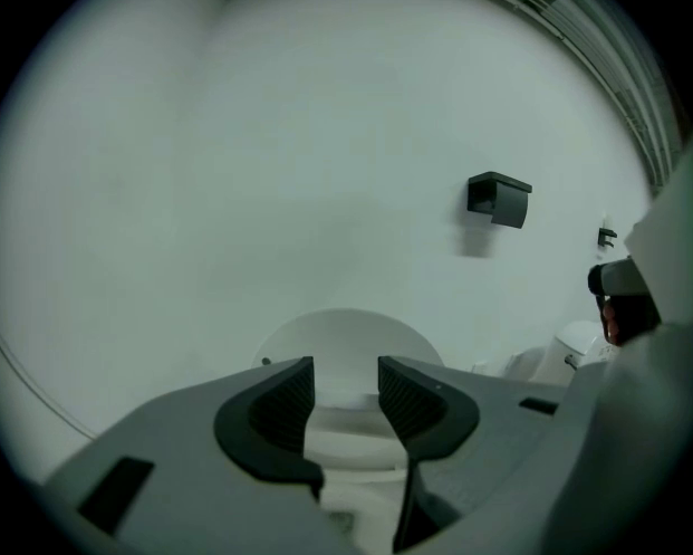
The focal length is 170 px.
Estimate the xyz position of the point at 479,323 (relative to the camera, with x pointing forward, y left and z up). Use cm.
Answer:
(53.4, -50.9, -17.6)

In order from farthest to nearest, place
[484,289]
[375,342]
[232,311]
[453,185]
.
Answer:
[232,311] > [484,289] > [453,185] > [375,342]

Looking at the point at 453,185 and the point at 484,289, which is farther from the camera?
the point at 484,289

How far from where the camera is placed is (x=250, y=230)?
477 millimetres

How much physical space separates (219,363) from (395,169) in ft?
3.553

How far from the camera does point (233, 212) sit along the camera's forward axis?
18.17 inches

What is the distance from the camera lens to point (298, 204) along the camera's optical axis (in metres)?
0.453

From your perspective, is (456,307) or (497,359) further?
(497,359)

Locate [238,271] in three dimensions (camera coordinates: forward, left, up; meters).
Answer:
(0.517, 0.367, 0.019)

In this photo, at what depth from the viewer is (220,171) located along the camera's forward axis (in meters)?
0.421

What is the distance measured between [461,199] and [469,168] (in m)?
0.107

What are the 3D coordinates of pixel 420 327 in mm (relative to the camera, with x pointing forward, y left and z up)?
(545, -256, -176)

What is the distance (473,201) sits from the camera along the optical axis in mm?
405

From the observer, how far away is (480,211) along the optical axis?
1.338 ft

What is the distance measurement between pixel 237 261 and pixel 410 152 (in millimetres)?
633

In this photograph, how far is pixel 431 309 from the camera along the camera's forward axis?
0.525m

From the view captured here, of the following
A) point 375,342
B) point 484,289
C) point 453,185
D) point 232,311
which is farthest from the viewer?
point 232,311

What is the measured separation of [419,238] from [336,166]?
0.312 m

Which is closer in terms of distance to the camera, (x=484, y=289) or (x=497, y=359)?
(x=484, y=289)

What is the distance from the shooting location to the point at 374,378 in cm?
23.2

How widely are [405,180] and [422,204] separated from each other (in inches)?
3.33

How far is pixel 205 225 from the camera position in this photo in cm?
47.2

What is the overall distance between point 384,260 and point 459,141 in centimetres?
44.8
